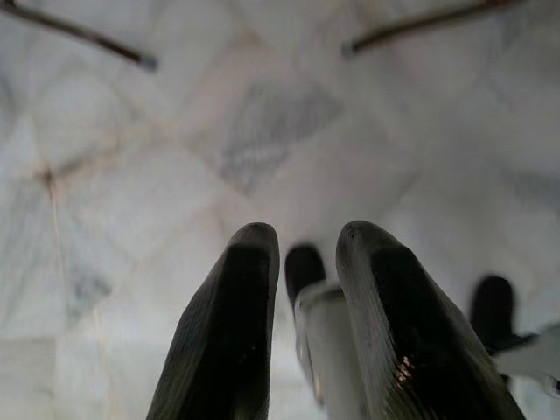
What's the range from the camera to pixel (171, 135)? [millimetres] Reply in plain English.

Pixel (171, 135) has a depth from the camera of 662 millimetres.

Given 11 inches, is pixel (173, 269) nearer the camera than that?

no

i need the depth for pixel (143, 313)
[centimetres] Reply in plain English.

The distance from the camera to pixel (143, 313) is 64.8 centimetres.

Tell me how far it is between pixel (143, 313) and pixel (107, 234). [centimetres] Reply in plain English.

A string stretched from pixel (143, 313) to pixel (107, 234) would measure 16.1 centimetres.

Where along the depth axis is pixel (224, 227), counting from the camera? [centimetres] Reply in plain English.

The range from the camera to pixel (224, 227) is 64.4 centimetres.

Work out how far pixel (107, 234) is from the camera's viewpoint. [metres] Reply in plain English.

The depth of pixel (107, 234) is 0.662 metres.

